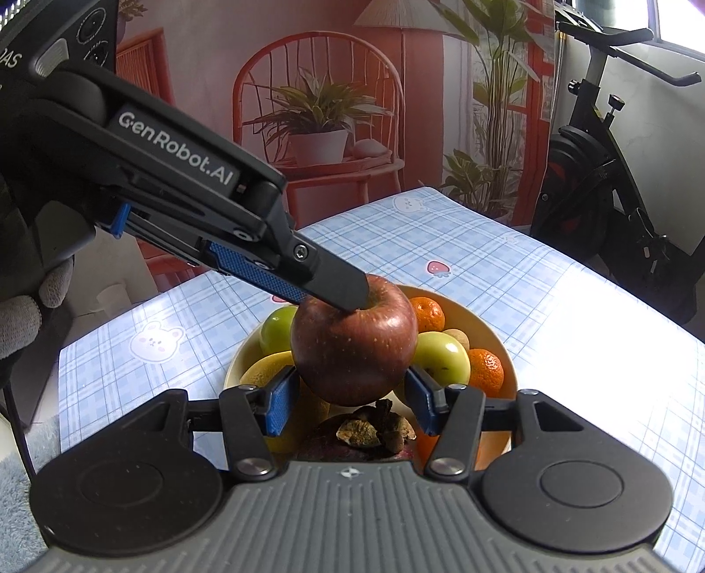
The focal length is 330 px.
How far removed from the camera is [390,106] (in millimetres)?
703

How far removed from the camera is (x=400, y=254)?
0.364 m

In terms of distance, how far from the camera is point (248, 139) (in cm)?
67.6

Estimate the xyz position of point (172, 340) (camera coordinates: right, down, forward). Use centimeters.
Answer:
(-16.9, 4.6, 27.8)

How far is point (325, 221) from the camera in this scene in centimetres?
44.1

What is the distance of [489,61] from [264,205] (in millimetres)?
904

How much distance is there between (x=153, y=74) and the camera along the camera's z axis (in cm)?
51.0

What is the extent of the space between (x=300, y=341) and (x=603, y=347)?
271mm

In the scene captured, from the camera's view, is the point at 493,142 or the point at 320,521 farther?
the point at 493,142

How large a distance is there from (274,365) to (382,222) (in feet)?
1.006

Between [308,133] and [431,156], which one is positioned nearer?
[308,133]

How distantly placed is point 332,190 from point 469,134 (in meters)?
0.407

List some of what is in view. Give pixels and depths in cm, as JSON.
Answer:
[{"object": "dark mangosteen", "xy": [361, 440], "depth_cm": 12.1}, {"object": "chair", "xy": [338, 170], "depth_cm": 77.2}, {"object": "apple", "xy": [353, 348], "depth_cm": 11.8}, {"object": "bowl", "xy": [494, 339], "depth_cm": 21.9}]

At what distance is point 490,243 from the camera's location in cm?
37.5

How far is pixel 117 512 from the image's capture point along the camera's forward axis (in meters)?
0.035

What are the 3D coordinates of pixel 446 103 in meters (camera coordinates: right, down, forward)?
(0.245, -0.480, 0.719)

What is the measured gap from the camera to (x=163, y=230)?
137 millimetres

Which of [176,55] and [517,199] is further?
[517,199]
